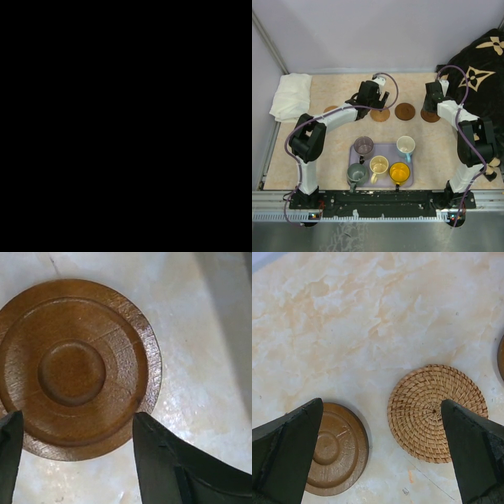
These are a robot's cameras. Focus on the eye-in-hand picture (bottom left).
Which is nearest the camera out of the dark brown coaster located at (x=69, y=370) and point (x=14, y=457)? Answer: Point (x=14, y=457).
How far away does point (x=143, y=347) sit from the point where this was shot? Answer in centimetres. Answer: About 20.0 centimeters.
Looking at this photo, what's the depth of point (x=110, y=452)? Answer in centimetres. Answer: About 20.5 centimeters.
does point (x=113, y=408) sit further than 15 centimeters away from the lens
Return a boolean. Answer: True
